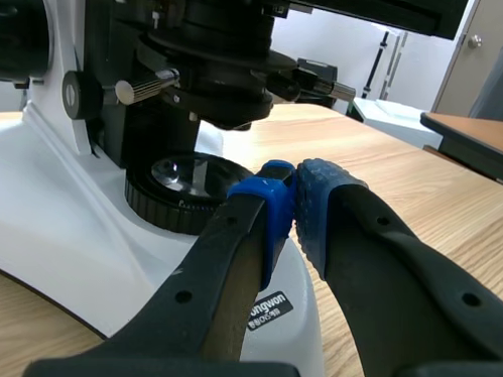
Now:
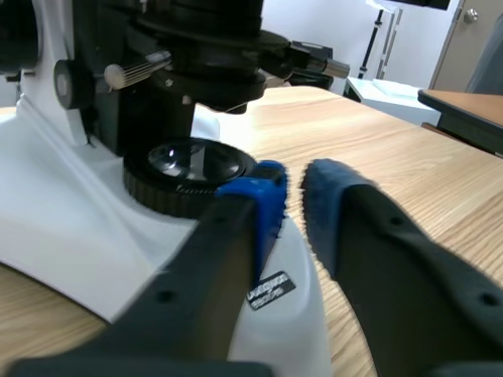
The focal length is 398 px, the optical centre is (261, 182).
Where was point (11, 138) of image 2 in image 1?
[16, 144]
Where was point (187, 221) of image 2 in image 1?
[187, 236]
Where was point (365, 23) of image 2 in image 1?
[370, 44]
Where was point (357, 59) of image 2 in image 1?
[361, 80]
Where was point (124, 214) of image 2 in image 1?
[124, 226]
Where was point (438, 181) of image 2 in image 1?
[439, 205]
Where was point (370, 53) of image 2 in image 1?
[374, 74]
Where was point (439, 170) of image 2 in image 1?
[440, 194]
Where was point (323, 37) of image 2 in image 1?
[328, 56]
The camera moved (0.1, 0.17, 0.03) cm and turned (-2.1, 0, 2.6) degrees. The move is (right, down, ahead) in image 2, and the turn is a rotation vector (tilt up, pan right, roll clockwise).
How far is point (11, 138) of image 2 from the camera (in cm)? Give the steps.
Same point in image 1: (16, 144)
Lens distortion: small
Without the rotation = (16, 144) rotated by (2.1, 0, -2.6) degrees = (13, 140)
Disparity in x = 13 - 11 = 2 px, too small to triangulate
Depth by eye ≈ 22.5 cm
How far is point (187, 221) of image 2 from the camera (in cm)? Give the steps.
Same point in image 1: (187, 236)
Lens distortion: small
Without the rotation = (187, 236) rotated by (2.1, 0, -2.6) degrees = (190, 224)
Disparity in x = 190 - 187 = 3 px, too small to triangulate
Depth by eye ≈ 16.4 cm
